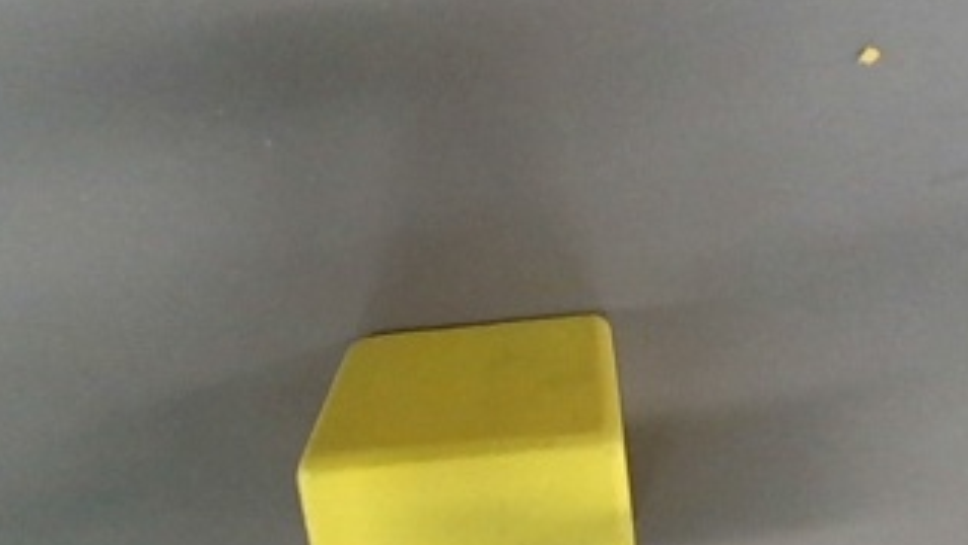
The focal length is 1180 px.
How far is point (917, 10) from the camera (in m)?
0.21
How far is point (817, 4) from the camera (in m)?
0.21
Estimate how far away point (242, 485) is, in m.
0.23
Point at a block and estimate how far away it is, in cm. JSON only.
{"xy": [476, 519], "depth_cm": 18.6}
